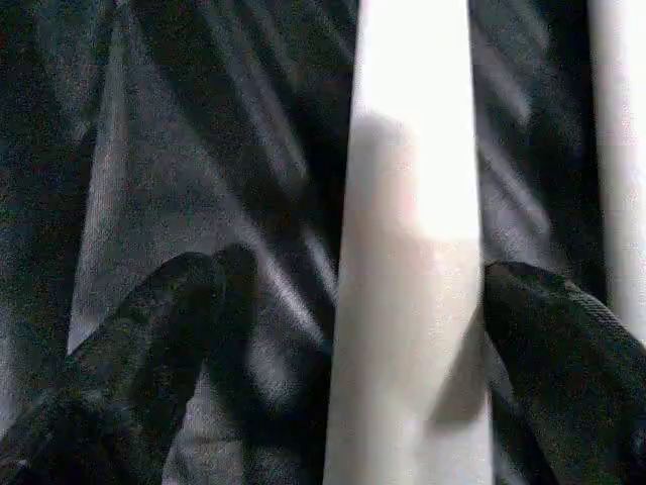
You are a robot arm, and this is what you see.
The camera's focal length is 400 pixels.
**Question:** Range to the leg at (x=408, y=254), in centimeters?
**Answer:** Roughly 9.1 centimeters from the viewpoint.

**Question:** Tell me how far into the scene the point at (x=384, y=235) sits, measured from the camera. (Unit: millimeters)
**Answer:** I'd estimate 94 millimeters.

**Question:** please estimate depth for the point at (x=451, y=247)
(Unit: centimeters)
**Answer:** Its depth is about 9.4 centimeters.

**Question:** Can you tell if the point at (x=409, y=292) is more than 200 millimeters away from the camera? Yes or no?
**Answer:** No

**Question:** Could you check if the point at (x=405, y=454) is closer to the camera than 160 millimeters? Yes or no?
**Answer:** Yes

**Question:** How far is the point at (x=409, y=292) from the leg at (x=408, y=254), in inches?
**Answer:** Looks like 0.4 inches.

